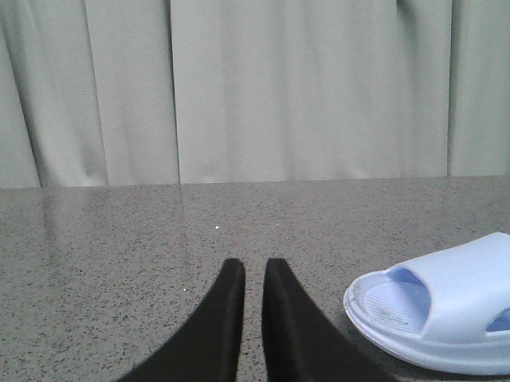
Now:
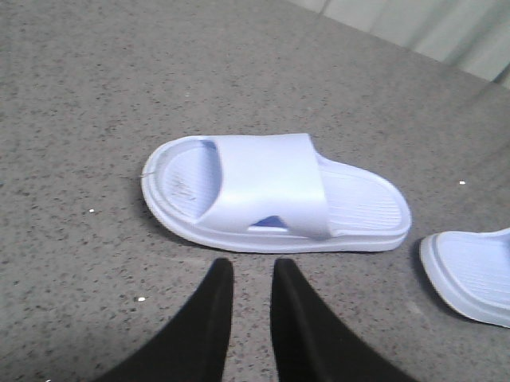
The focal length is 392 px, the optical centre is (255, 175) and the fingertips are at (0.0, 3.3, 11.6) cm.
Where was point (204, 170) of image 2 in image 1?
[402, 301]
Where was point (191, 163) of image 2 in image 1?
[386, 296]
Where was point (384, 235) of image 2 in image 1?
out of view
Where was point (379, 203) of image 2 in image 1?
out of view
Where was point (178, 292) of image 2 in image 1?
out of view
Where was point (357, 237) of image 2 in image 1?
out of view
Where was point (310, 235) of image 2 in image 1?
out of view
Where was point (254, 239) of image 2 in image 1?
[503, 352]
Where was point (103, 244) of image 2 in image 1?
out of view
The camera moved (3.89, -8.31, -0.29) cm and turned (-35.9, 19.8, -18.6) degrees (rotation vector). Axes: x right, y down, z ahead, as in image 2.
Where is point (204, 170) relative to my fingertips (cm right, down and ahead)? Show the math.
In image 1: (402, 301)
Lens distortion: small
Corrected for the turn = (402, 301) rotated by (35.9, -19.8, 18.6) degrees = (253, 65)
Shift in y = 65 - 170 = -105 px
Pixels from centre = 65 - 175 = -110 px
Depth = (focal length * move down - pixels from centre * move ahead) / shift = (392 * (-8.31) - (-110) * (-0.29)) / (-105) = (-3257.52 - 31.9) / (-105) = -3289.42 / (-105) = 31.3 cm
Right of the camera = (x - centre x) * depth / focal length = (204 - 255) * 31.3 / 392 = -4.1 cm
Down from the camera = (y - centre y) * depth / focal length = (170 - 175) * 31.3 / 392 = -0.4 cm
From the fingertips = (right, down, depth) - fingertips = (-4.1, -0.4, 31.3) - (0.0, 3.3, 11.6) = (-4.1, -3.7, 19.7) cm
Is that point where the fingertips would close? no
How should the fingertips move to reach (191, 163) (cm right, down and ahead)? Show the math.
In image 1: (386, 296)
Lens distortion: small
Corrected for the turn = (386, 296) rotated by (35.9, -19.8, 18.6) degrees = (241, 56)
Shift in y = 56 - 163 = -107 px
Pixels from centre = 56 - 175 = -119 px
Depth = (focal length * move down - pixels from centre * move ahead) / shift = (392 * (-8.31) - (-119) * (-0.29)) / (-107) = (-3257.52 - 34.51) / (-107) = -3292.03 / (-107) = 30.8 cm
Right of the camera = (x - centre x) * depth / focal length = (191 - 255) * 30.8 / 392 = -5.0 cm
Down from the camera = (y - centre y) * depth / focal length = (163 - 175) * 30.8 / 392 = -0.9 cm
From the fingertips = (right, down, depth) - fingertips = (-5.0, -0.9, 30.8) - (0.0, 3.3, 11.6) = (-5.0, -4.2, 19.2) cm
Is that point where the fingertips would close? no
